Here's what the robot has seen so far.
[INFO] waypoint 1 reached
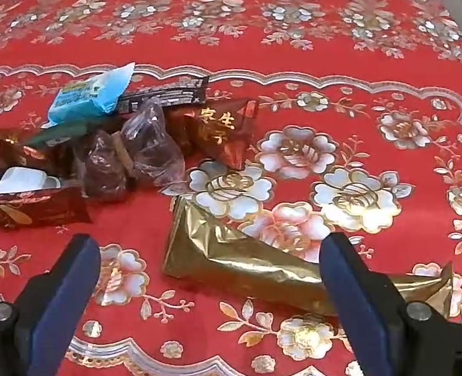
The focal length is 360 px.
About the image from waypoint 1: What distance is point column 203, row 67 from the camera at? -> 34.8 cm
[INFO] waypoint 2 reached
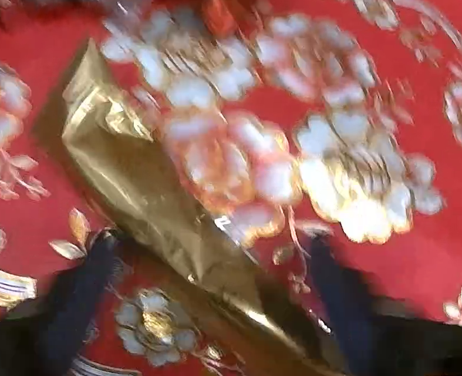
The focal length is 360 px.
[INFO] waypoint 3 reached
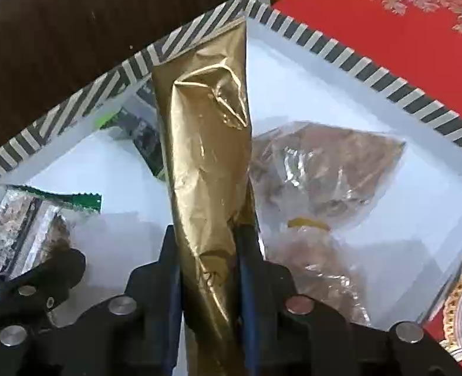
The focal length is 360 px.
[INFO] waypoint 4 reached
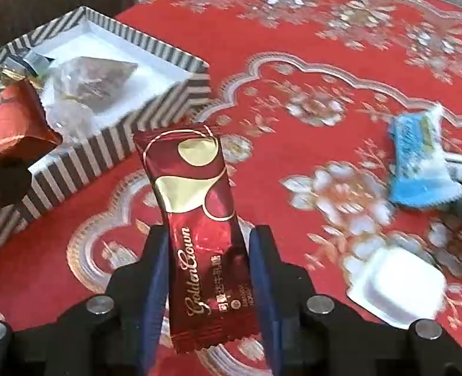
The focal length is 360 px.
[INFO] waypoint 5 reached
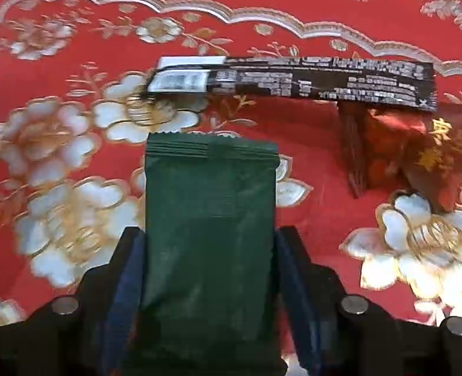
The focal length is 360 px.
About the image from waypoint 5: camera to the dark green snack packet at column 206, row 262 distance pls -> 11.9 cm
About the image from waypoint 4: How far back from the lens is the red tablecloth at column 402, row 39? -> 36.5 cm
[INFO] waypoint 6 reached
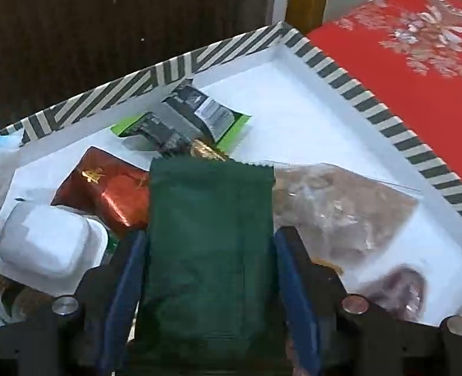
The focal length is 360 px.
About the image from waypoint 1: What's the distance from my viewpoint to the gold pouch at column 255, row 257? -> 19.0 cm
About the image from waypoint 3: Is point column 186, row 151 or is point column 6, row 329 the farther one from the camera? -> point column 186, row 151
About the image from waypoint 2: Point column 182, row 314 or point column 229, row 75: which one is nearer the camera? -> point column 182, row 314
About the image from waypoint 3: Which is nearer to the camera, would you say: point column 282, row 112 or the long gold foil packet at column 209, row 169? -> the long gold foil packet at column 209, row 169
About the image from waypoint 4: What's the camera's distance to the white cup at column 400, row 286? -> 17.7 cm
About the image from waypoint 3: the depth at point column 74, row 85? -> 42.0 cm
